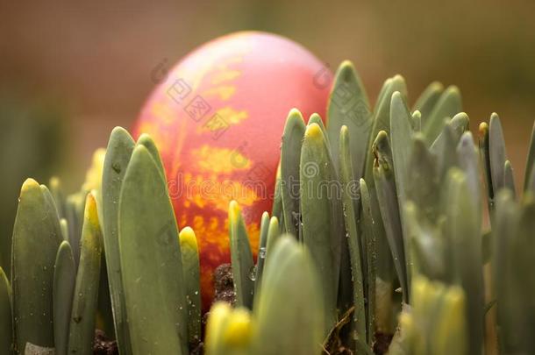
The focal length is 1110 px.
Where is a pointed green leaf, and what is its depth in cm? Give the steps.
Location: (111, 225)
Endpoints: (113, 129), (120, 351)
Size in the image = sqrt((120 - 113)^2 + (351 - 129)^2) = 222 px
Physical size ≈ 4.2 cm
Depth = focal length * physical size / size in the image = 1110 * 4.2 / 222 = 21.0 cm
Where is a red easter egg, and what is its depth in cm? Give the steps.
Location: (229, 131)
Endpoints: (203, 305), (263, 34)
Size in the image = sqrt((263 - 203)^2 + (305 - 34)^2) = 278 px
Physical size ≈ 6.2 cm
Depth = focal length * physical size / size in the image = 1110 * 6.2 / 278 = 24.8 cm
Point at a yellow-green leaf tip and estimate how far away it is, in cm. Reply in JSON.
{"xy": [238, 328], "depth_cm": 17.1}
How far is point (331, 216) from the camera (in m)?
0.208
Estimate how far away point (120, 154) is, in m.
0.211
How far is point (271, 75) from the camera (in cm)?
25.3
